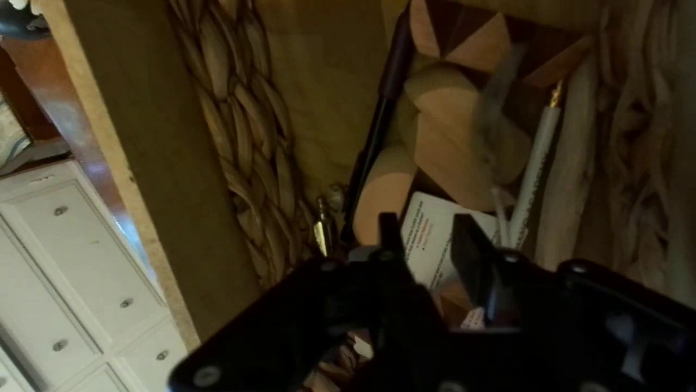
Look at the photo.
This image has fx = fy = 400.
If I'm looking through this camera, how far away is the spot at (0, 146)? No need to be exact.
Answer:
The depth at the spot at (0, 146) is 117cm.
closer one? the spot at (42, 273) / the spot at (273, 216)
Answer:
Out of the spot at (42, 273) and the spot at (273, 216), closest to the camera is the spot at (273, 216).
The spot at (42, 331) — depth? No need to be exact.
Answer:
Looking through the camera, the spot at (42, 331) is about 141cm away.
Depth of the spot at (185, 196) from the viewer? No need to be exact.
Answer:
Looking through the camera, the spot at (185, 196) is about 17cm away.
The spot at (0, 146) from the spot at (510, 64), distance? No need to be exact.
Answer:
The spot at (0, 146) and the spot at (510, 64) are 149cm apart.
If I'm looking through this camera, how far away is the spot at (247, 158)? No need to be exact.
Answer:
The image puts the spot at (247, 158) at a depth of 20cm.
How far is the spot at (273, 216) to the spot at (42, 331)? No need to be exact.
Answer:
Taking depth into account, the spot at (273, 216) and the spot at (42, 331) are 165cm apart.
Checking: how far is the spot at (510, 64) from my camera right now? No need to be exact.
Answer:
The spot at (510, 64) appears at a camera distance of 17cm.
